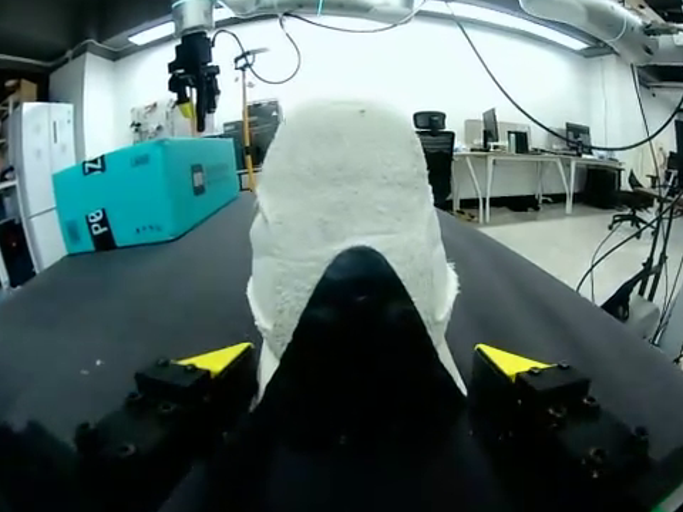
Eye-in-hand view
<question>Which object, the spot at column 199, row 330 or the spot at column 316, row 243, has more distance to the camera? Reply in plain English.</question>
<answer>Comparing the spot at column 316, row 243 and the spot at column 199, row 330, the more distant object is the spot at column 199, row 330.</answer>
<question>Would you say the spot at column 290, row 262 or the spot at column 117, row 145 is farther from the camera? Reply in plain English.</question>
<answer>Between the spot at column 117, row 145 and the spot at column 290, row 262, the one that lies farther from the camera is the spot at column 117, row 145.</answer>
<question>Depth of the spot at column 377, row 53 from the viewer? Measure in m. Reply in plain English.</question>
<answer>The spot at column 377, row 53 sits 2.713 metres from the camera.</answer>
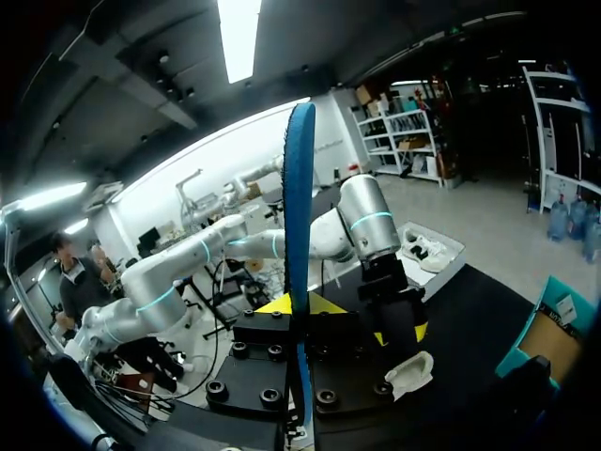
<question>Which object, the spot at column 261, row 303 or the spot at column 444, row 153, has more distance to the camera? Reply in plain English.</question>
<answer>Comparing the spot at column 444, row 153 and the spot at column 261, row 303, the more distant object is the spot at column 444, row 153.</answer>
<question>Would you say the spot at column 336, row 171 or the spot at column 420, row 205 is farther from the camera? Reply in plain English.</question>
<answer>Between the spot at column 420, row 205 and the spot at column 336, row 171, the one that lies farther from the camera is the spot at column 336, row 171.</answer>
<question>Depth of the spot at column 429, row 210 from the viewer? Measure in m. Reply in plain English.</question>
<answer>The spot at column 429, row 210 sits 2.514 metres from the camera.</answer>
